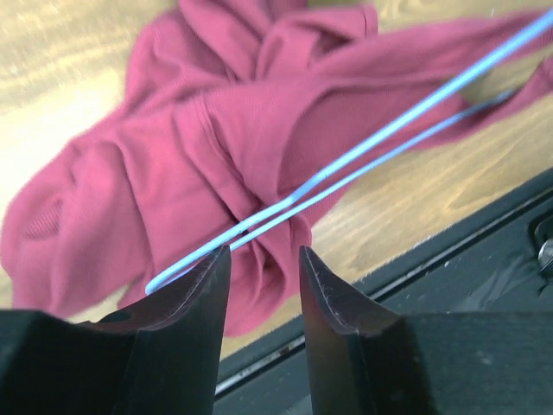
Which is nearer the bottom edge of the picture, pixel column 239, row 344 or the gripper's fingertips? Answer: Pixel column 239, row 344.
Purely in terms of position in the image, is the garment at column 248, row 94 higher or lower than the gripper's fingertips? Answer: Higher.
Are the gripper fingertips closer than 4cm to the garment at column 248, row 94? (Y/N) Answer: N.
